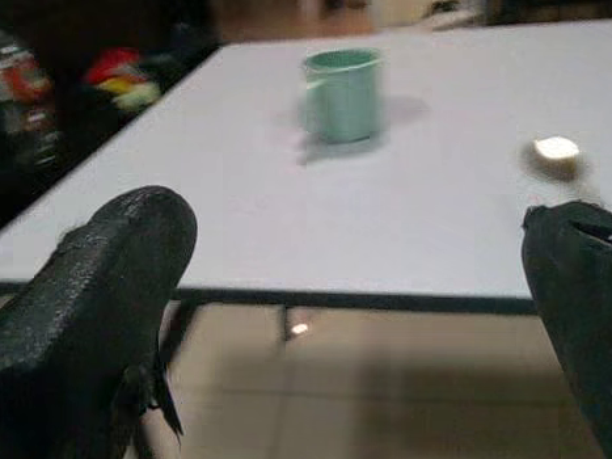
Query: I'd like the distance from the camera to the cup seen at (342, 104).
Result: 486 millimetres.
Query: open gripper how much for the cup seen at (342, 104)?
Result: 68 millimetres.
